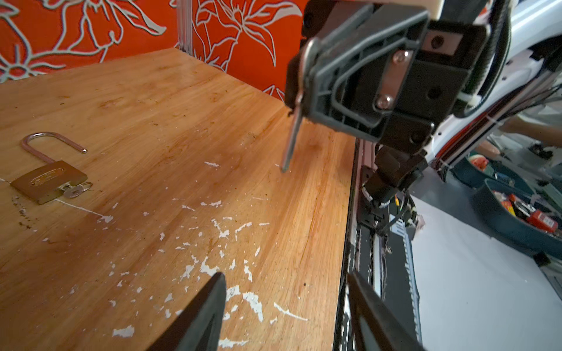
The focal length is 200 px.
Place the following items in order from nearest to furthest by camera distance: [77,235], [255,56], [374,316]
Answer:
[374,316] → [77,235] → [255,56]

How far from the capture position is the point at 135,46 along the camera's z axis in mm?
600

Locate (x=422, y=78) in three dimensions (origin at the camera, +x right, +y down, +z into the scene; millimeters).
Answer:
(77, -48, 112)

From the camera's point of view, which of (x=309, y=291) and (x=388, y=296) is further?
(x=388, y=296)

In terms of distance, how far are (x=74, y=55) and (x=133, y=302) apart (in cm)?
58.1

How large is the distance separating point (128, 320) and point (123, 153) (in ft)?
0.837

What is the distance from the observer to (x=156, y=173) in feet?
1.133

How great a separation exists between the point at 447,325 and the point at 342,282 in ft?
0.597

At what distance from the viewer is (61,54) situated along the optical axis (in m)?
0.455

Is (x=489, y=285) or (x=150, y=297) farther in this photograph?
(x=489, y=285)

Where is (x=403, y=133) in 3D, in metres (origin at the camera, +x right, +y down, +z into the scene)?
(0.071, -0.020, 0.120)

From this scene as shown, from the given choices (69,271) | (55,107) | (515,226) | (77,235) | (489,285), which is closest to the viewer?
(69,271)

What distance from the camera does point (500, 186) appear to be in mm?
618

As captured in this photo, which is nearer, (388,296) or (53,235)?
(53,235)

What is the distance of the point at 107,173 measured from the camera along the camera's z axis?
1.048 ft

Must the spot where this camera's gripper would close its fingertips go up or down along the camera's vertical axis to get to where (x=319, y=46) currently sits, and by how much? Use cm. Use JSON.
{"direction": "up", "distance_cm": 9.1}

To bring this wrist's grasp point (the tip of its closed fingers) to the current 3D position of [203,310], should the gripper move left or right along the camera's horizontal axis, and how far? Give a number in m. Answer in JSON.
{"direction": "left", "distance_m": 0.029}

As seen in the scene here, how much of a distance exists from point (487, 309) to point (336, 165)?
1.258ft

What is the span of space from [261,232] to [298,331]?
135 millimetres

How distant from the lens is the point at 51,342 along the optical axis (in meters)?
0.190

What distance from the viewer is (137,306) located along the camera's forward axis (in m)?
0.224

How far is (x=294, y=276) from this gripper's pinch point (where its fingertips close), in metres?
0.231

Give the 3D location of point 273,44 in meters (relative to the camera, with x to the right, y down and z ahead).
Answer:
(-0.042, -0.393, 0.668)

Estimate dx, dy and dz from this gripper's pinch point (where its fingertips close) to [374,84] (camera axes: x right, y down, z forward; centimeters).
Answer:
(4.7, -9.2, 0.9)

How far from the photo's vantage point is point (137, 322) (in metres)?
0.216

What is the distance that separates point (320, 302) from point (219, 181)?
0.254 metres

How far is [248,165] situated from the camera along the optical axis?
42.7 centimetres
